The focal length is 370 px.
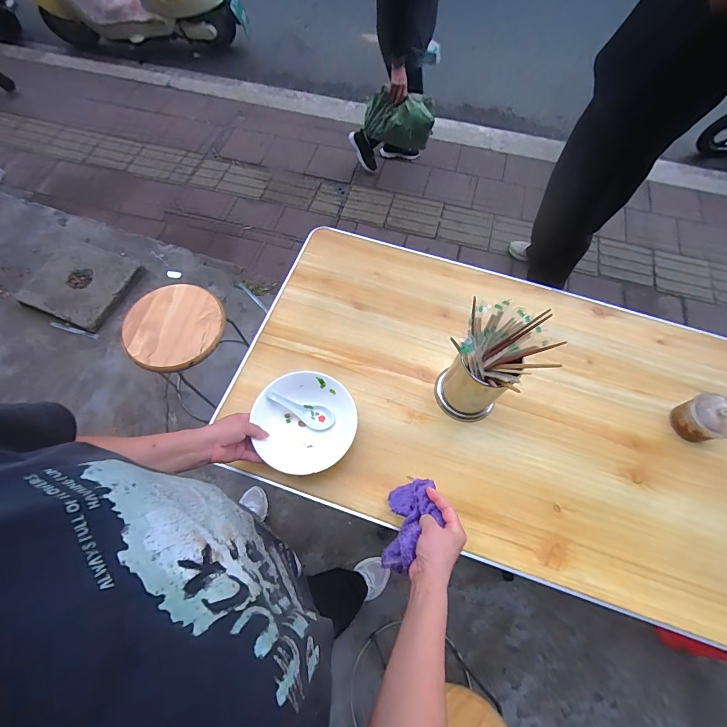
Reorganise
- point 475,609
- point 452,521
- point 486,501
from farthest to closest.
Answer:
point 475,609
point 486,501
point 452,521

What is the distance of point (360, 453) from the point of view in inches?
26.19

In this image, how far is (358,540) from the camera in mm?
1221

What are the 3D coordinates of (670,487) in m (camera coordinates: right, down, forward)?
(0.541, 0.218, 0.649)

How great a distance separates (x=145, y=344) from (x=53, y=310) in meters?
0.902

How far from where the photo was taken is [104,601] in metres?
0.188

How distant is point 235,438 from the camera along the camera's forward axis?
563 mm

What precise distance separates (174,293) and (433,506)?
3.119ft

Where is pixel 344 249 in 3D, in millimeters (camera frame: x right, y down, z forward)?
(-44, -266, 858)

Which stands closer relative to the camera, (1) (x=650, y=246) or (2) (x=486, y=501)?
(2) (x=486, y=501)

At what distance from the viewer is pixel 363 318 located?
30.78 inches

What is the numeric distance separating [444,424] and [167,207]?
234.0cm

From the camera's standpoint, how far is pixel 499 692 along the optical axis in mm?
1083

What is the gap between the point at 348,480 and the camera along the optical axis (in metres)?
0.646

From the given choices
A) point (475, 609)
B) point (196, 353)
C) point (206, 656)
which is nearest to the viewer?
point (206, 656)

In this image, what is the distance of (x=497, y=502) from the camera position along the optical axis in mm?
638

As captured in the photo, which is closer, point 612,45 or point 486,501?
point 486,501

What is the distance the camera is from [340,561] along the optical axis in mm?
1210

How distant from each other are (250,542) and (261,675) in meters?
0.160

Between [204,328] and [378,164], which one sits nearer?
[204,328]

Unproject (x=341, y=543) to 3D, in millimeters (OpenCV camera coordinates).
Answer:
(-74, 598, 1225)

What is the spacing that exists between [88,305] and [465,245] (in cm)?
186.3

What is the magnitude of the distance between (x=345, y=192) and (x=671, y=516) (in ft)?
7.067
